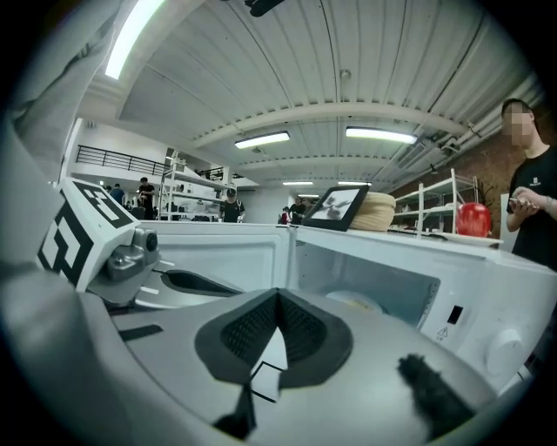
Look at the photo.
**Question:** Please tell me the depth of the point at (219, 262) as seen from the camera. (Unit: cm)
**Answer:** 24.9

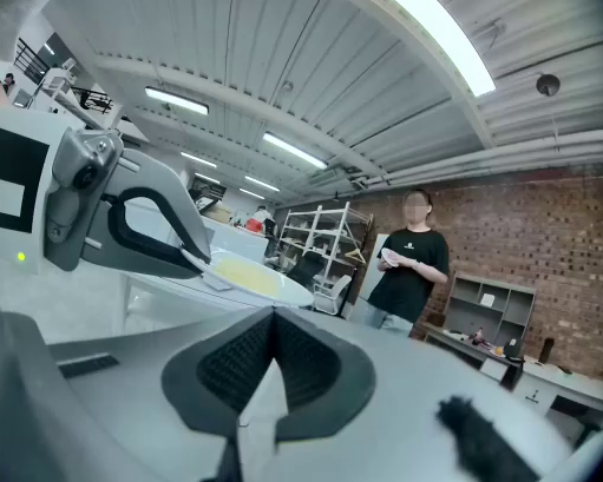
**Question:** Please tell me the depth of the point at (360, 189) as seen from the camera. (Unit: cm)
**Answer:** 352.9

